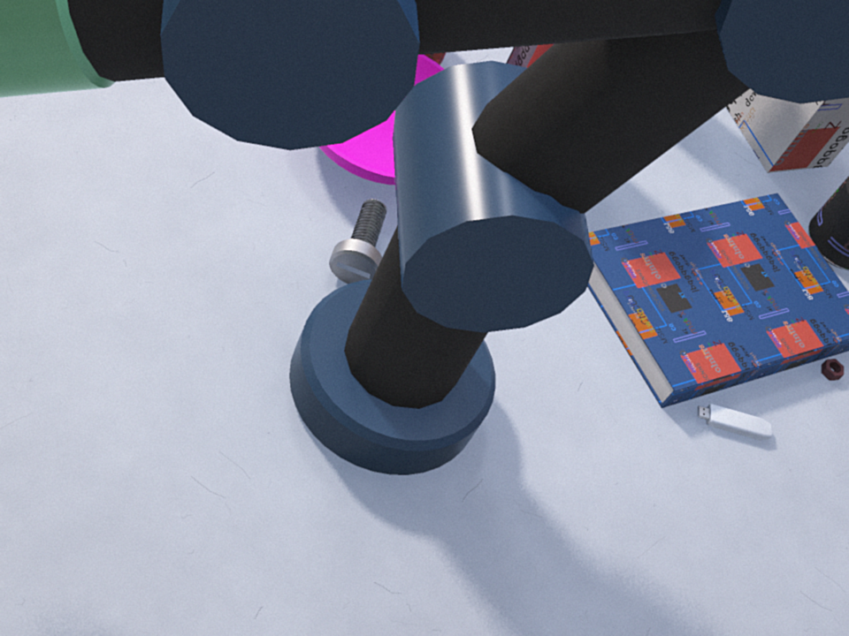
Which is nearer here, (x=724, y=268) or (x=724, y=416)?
(x=724, y=416)

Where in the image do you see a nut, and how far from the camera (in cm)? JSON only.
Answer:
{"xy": [835, 367], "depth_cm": 82.9}

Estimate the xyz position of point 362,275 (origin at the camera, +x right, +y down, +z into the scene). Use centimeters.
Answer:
(-3.6, -2.5, 73.6)

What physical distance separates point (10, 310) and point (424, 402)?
224 mm

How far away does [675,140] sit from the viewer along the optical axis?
1.681 ft

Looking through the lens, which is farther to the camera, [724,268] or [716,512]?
[724,268]

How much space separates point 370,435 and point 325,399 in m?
0.03

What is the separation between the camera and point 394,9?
0.40m

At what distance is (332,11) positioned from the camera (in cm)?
39.6

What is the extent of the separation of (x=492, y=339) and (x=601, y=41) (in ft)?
0.95

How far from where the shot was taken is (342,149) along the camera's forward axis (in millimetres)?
802

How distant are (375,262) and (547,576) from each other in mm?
202

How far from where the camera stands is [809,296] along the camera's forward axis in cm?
83.7

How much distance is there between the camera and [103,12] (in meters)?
0.42

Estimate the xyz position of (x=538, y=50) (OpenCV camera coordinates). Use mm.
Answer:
(70, -166, 779)

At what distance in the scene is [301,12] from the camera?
0.40m

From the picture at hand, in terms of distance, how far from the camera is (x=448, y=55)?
894 mm

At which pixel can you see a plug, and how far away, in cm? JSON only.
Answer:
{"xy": [735, 421], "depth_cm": 76.9}

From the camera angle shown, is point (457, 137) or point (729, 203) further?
point (729, 203)
